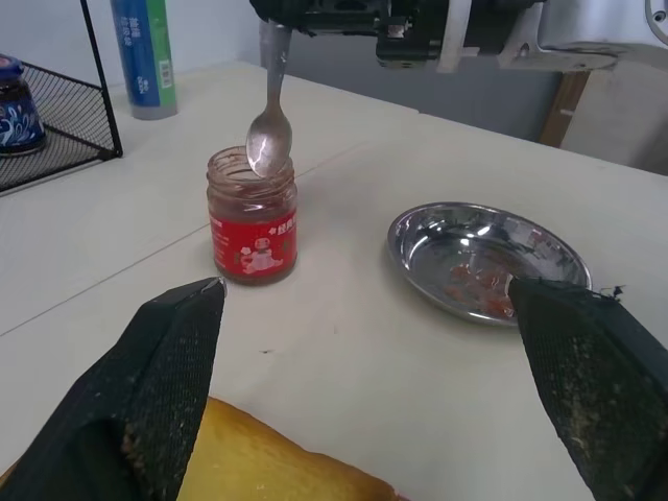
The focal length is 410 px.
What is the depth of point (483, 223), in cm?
33.2
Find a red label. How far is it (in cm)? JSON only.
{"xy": [248, 249], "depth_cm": 25.7}
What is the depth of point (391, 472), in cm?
18.4
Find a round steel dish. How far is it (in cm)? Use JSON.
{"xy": [460, 253], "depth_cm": 32.1}
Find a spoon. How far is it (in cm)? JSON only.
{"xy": [269, 133], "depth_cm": 25.2}
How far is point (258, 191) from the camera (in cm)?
23.9
